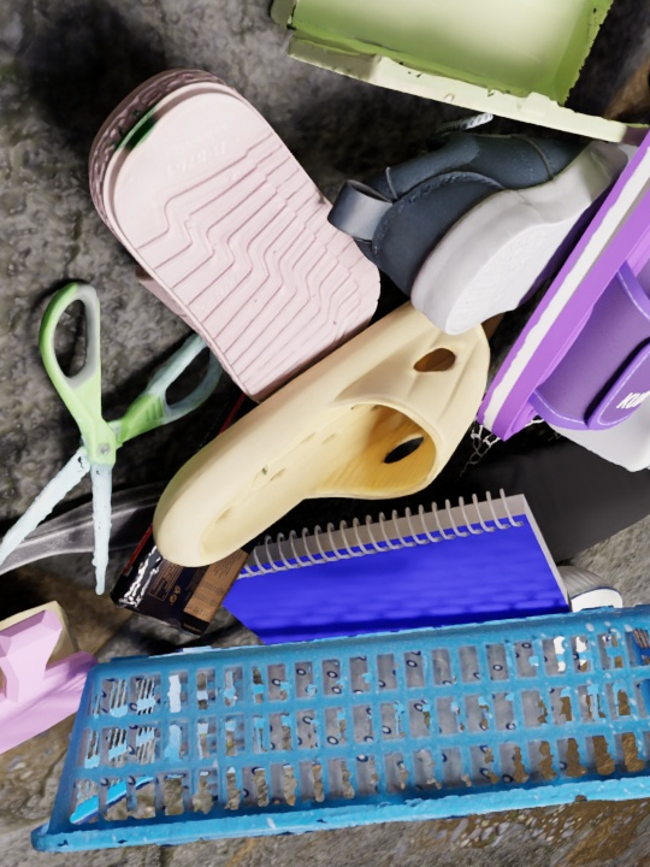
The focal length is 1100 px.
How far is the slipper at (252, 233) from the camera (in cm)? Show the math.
Edge pixels: (125, 96), (320, 356)
Physical size across the line of sight ≈ 15.2 cm
Size in pixels = sqrt((320 - 125)^2 + (356 - 96)^2) = 325 px
Distance = focal length * physical size / size in pixels = 1100 * 15.2 / 325 = 51.4 cm
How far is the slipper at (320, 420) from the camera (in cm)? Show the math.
Edge pixels: (164, 558), (487, 334)
Physical size across the line of sight ≈ 21.7 cm
Size in pixels = sqrt((487 - 164)^2 + (558 - 334)^2) = 393 px
Distance = focal length * physical size / size in pixels = 1100 * 21.7 / 393 = 60.7 cm
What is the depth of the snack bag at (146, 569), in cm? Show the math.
Edge pixels: (246, 396), (125, 609)
Physical size across the line of sight ≈ 13.9 cm
Size in pixels = sqrt((246 - 125)^2 + (609 - 396)^2) = 245 px
Distance = focal length * physical size / size in pixels = 1100 * 13.9 / 245 = 62.4 cm
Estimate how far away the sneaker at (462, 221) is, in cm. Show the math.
Edge pixels: (340, 189), (609, 187)
Physical size across the line of sight ≈ 13.9 cm
Size in pixels = sqrt((609 - 340)^2 + (189 - 187)^2) = 269 px
Distance = focal length * physical size / size in pixels = 1100 * 13.9 / 269 = 56.8 cm
